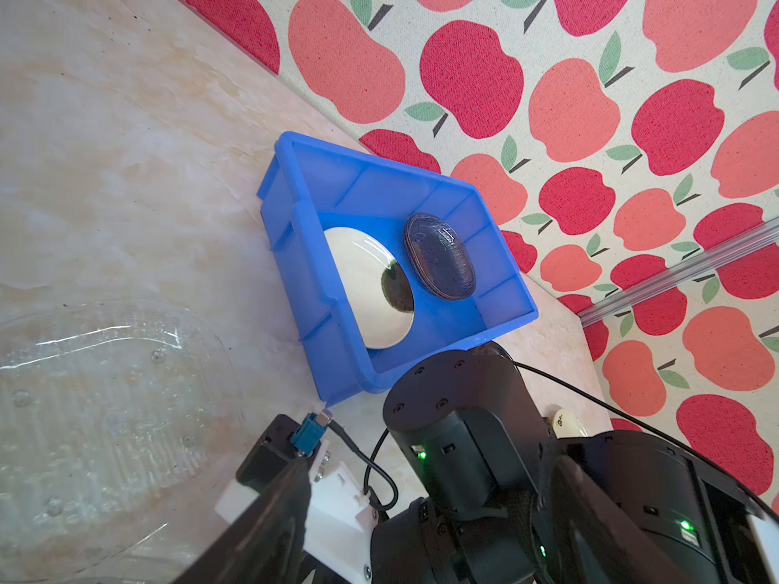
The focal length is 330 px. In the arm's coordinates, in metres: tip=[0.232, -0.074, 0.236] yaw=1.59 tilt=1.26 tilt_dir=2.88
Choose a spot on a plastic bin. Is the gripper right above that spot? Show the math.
Plastic bin: at (327, 185)
Going straight down, the gripper lands at: (212, 534)
Gap right in the picture ≈ -0.008 m (as if seen from straight overhead; perspective puts the point's pixel right of the landing spot)
Gap up in the picture ≈ 0.314 m
Picture right, in the arm's axes = (cos(yaw), sin(yaw)) = (cos(1.59), sin(1.59)) = (-0.019, 1.000)
Picture up, in the arm's axes = (-sin(yaw), cos(yaw)) = (-1.000, -0.019)
Move = gap right · picture right + gap up · picture up = -0.008 · (-0.019, 1.000) + 0.314 · (-1.000, -0.019) = (-0.314, -0.014) m
Target = tip + move = (0.232, -0.074) + (-0.314, -0.014) = (-0.082, -0.088) m
Length of the move = √((-0.314)² + (-0.014)²) = 0.314 m
Lined up (within 0.02 m)? 0.314 ≥ 0.02, so no
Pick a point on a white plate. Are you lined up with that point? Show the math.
White plate: at (372, 274)
Going straight down, the gripper lands at: (212, 534)
Gap right in the picture ≈ 0.089 m
Gap up in the picture ≈ 0.264 m
Picture right, in the arm's axes = (cos(yaw), sin(yaw)) = (cos(1.59), sin(1.59)) = (-0.019, 1.000)
Picture up, in the arm's axes = (-sin(yaw), cos(yaw)) = (-1.000, -0.019)
Move = gap right · picture right + gap up · picture up = 0.089 · (-0.019, 1.000) + 0.264 · (-1.000, -0.019) = (-0.266, 0.084) m
Target = tip + move = (0.232, -0.074) + (-0.266, 0.084) = (-0.034, 0.010) m
Length of the move = √((-0.266)² + 0.084²) = 0.279 m
Lined up (within 0.02 m)? 0.279 ≥ 0.02, so no
